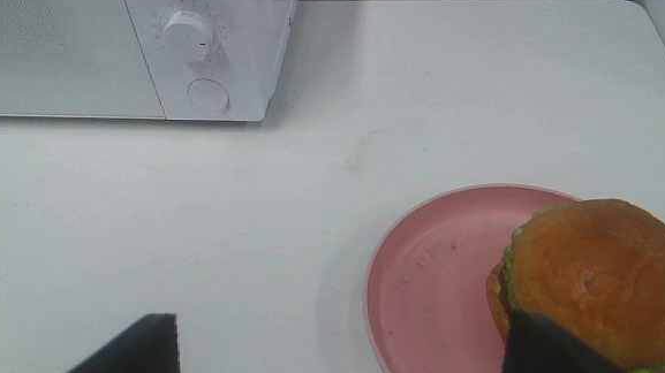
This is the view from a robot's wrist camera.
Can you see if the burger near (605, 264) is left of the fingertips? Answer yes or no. no
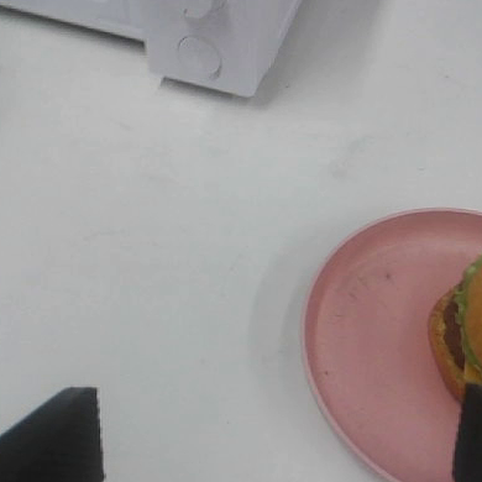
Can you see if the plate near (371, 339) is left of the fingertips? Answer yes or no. no
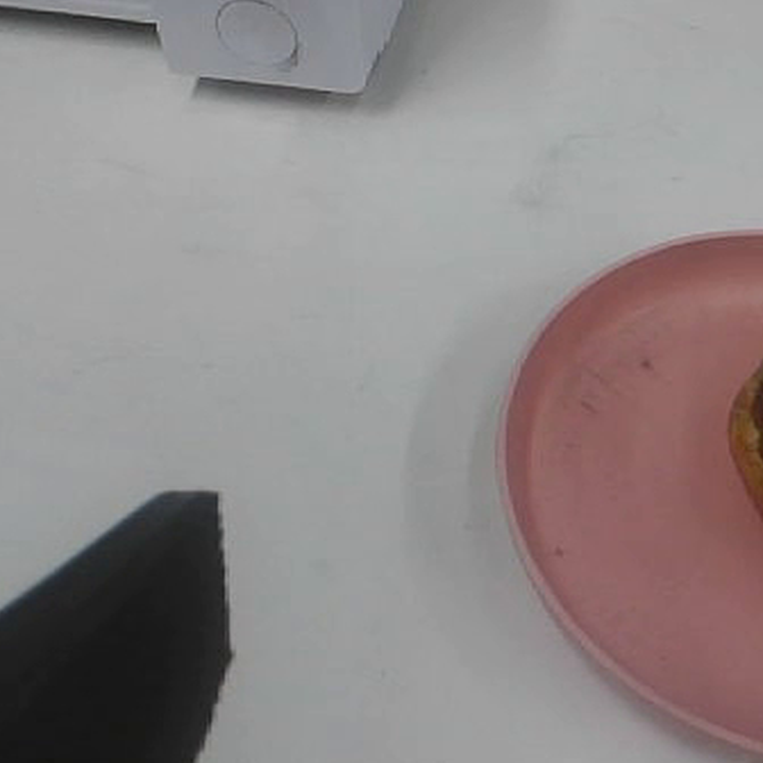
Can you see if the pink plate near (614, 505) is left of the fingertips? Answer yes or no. no
